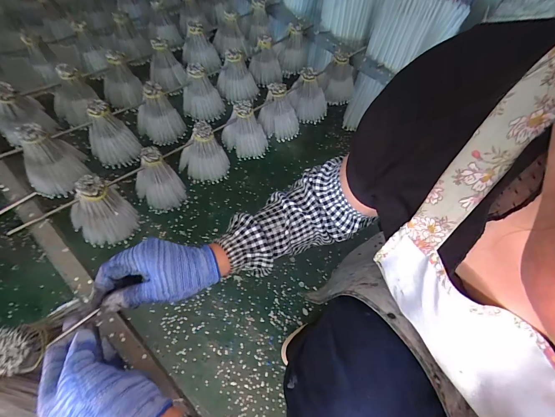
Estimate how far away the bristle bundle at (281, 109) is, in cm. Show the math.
Edges: (270, 84), (289, 140)
True size ≈ 12.9 cm
Size in the image = √((289 − 270)² + (140 − 84)²) = 59 px
Focal length ≈ 290 px
Distance from the camera = focal length × true size ÷ size in the image = 290 × 12.9 ÷ 59 = 63.4 cm
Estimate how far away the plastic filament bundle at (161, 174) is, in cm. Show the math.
Edges: (140, 151), (181, 205)
True size ≈ 11.3 cm
Size in the image = √((181 − 140)² + (205 − 151)²) = 68 px
Distance from the camera = focal length × true size ÷ size in the image = 290 × 11.3 ÷ 68 = 48.2 cm
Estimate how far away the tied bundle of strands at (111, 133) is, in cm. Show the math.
Edges: (87, 103), (137, 160)
True size ≈ 13.6 cm
Size in the image = √((137 − 87)² + (160 − 103)²) = 76 px
Distance from the camera = focal length × true size ÷ size in the image = 290 × 13.6 ÷ 76 = 51.9 cm
